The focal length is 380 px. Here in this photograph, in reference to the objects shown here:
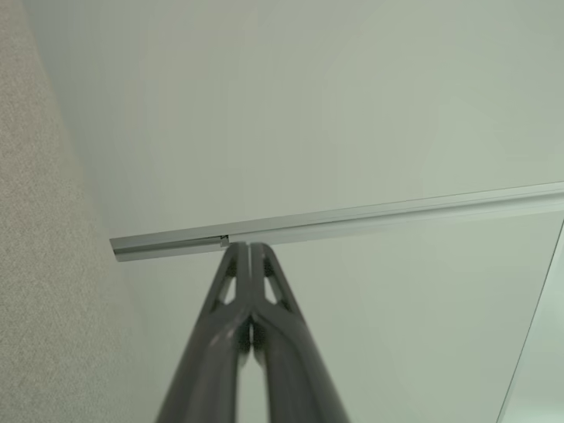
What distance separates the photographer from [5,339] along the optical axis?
0.221m

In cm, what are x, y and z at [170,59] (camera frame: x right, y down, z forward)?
(-18.6, -25.6, 63.2)

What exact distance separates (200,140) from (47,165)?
0.403m

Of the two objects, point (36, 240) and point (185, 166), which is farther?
point (185, 166)

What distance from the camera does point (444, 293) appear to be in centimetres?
97.9

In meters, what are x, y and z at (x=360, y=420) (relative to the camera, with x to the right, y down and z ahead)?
(0.254, 0.669, 1.196)

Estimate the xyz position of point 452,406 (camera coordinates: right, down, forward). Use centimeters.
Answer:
(55.5, 63.5, 122.9)

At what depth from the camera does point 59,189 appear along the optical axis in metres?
0.333

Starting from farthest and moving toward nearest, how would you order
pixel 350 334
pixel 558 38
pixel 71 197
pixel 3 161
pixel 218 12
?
pixel 350 334, pixel 558 38, pixel 218 12, pixel 71 197, pixel 3 161

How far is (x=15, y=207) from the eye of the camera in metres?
0.255

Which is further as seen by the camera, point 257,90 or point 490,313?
point 490,313

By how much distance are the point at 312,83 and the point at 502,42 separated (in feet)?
1.125

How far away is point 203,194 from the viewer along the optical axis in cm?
75.9

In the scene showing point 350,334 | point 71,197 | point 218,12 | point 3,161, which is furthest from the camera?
point 350,334

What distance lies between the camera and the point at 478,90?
732 millimetres

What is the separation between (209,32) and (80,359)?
52.8cm

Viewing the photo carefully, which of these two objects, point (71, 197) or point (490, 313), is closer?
point (71, 197)

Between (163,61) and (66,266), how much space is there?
1.430ft

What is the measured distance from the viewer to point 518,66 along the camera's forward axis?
0.718 meters

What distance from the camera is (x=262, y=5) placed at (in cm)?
61.5

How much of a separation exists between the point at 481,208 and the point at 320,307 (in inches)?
17.06

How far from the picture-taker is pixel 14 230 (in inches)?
9.77

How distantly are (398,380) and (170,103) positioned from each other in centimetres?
99.7
